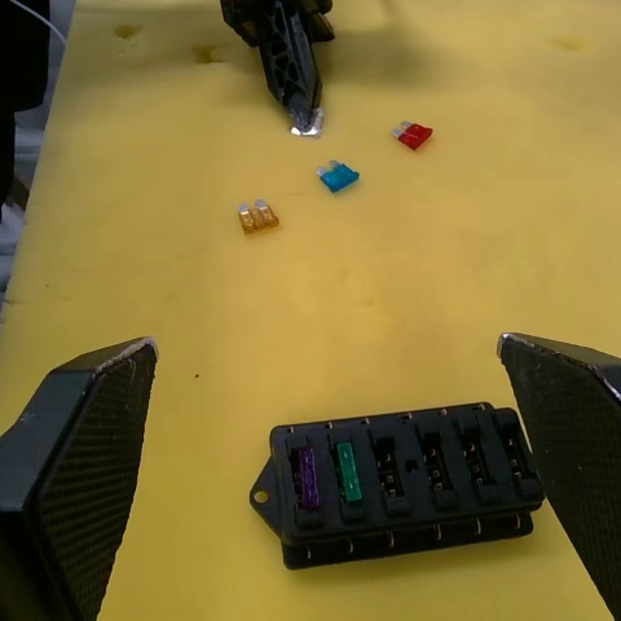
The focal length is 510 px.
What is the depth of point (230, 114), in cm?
30.6
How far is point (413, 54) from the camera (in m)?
0.34
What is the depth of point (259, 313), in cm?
23.9
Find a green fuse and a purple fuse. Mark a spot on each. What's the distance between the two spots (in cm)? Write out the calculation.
Green fuse: at (344, 449), depth ≈ 17.5 cm
Purple fuse: at (304, 456), depth ≈ 17.8 cm
Gap in the image plane ≈ 1.4 cm
Depth gap = 17.8 − 17.5 = 0.3 cm
Total distance = √(gap in the image plane² + depth gap²) = √(1.4² + 0.3²) = 1.4 cm
